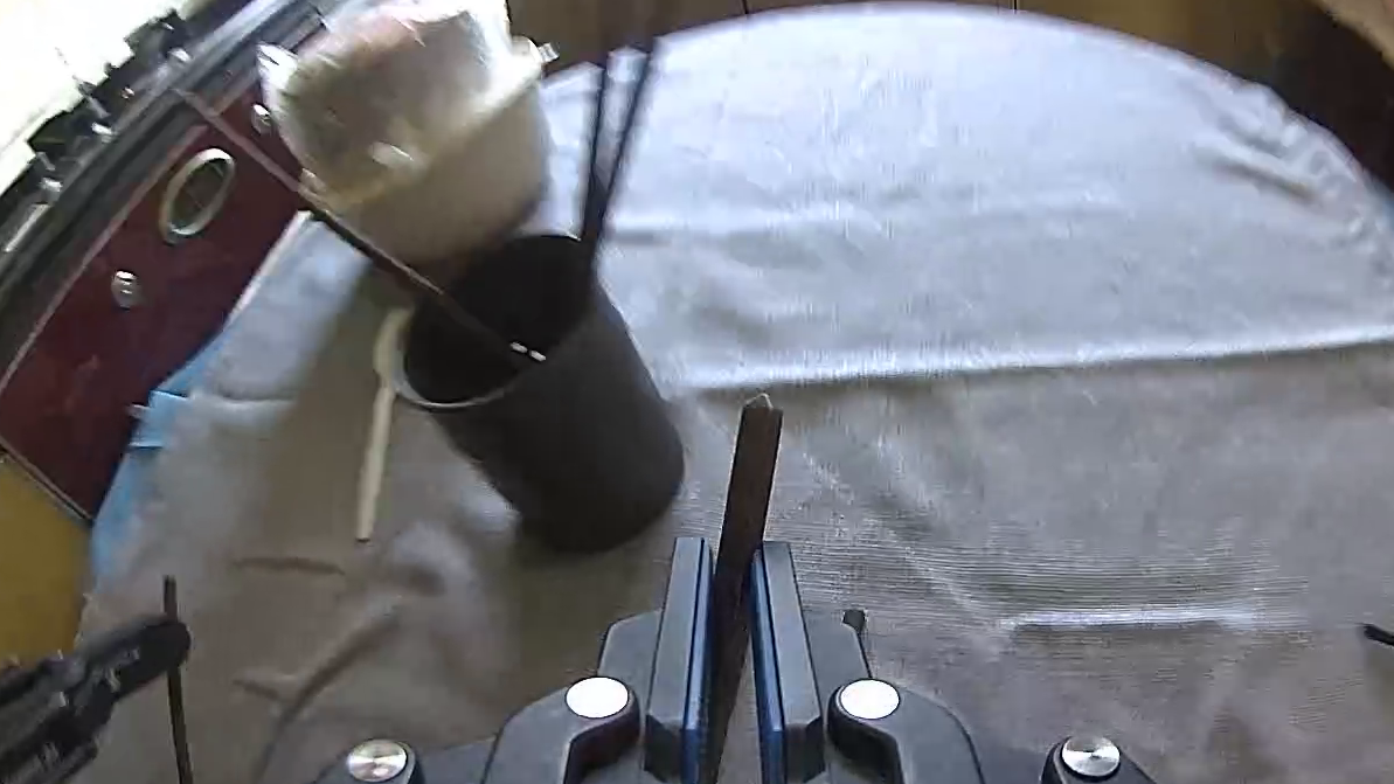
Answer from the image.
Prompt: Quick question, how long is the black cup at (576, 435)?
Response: close to 0.119 meters

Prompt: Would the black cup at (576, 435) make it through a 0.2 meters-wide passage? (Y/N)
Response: Y.

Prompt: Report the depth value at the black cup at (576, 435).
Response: About 0.233 meters from the camera.

